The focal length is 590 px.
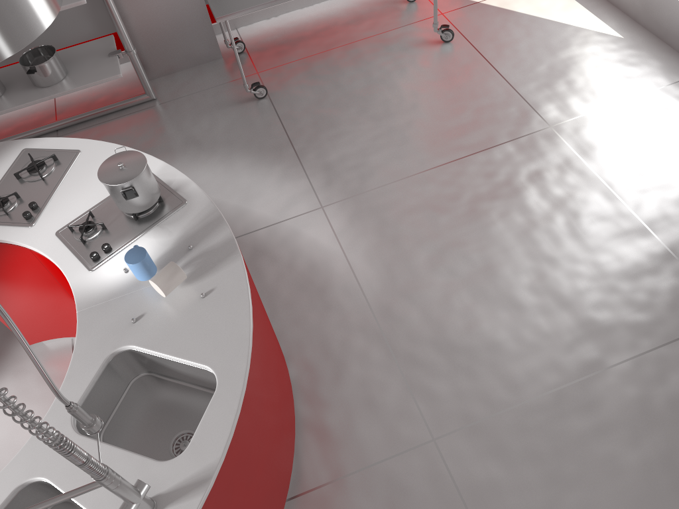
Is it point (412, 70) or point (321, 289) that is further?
point (412, 70)

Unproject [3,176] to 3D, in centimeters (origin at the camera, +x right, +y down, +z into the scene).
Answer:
(-147, -34, 258)

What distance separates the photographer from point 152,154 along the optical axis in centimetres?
393

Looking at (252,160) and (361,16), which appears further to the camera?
(361,16)

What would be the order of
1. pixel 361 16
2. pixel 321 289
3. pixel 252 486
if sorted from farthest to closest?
pixel 361 16 → pixel 321 289 → pixel 252 486

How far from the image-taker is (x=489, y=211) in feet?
10.7

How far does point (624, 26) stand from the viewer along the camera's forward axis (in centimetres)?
414

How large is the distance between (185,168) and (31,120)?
1457 mm

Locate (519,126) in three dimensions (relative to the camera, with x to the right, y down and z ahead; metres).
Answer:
(1.12, -0.80, 3.65)

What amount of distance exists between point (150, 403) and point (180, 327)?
0.96 feet

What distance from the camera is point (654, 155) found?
3.36 m

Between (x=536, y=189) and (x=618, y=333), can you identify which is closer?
(x=618, y=333)

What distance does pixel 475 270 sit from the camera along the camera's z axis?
303 cm

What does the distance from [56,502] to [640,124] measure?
11.6 ft

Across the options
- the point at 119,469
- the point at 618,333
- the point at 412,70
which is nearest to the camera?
the point at 119,469

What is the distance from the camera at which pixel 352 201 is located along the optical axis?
11.3ft

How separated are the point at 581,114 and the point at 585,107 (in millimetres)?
80

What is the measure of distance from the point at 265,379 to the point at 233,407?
11.9 inches

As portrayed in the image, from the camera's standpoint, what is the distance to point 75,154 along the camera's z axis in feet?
8.56

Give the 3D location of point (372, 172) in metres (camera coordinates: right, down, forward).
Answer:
(0.20, -0.50, 3.56)

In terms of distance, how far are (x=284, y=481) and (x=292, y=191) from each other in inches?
69.9

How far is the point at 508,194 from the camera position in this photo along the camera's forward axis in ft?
10.9

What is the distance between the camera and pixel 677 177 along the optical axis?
3244 millimetres
